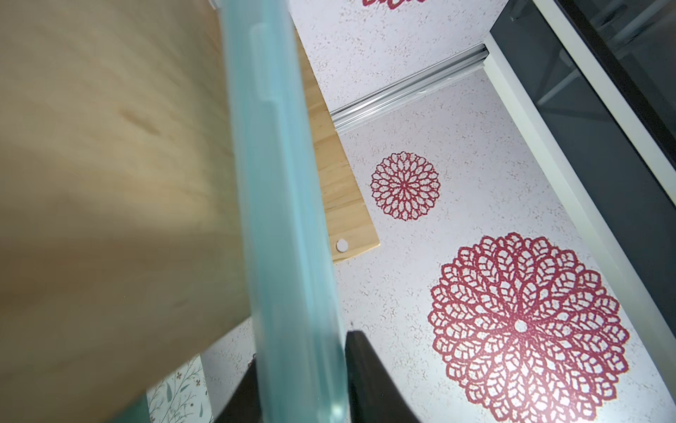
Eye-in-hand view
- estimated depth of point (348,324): 59 cm
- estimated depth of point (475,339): 54 cm
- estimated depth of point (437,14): 44 cm
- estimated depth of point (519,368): 51 cm
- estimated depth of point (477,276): 55 cm
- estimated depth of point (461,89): 61 cm
